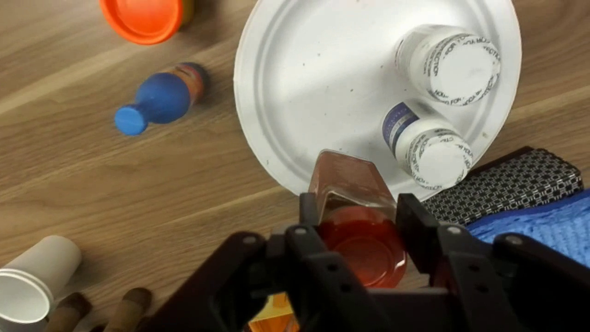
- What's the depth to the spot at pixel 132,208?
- 13.4 inches
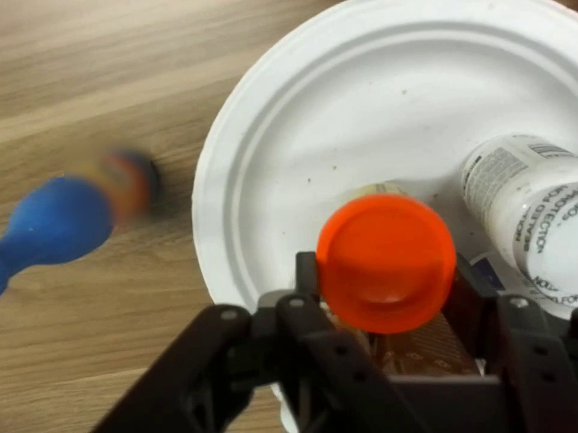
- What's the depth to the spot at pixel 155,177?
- 9.2 inches
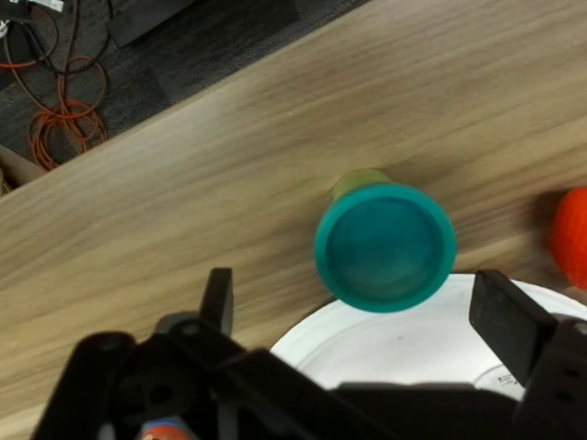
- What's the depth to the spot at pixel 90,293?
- 9.5 inches
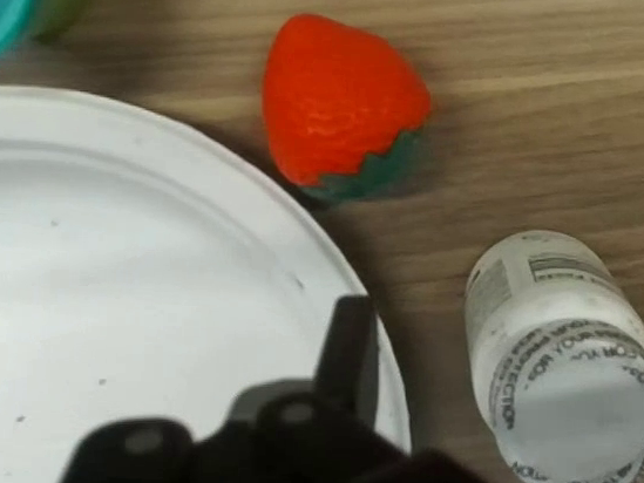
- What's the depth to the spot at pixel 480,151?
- 10.1 inches
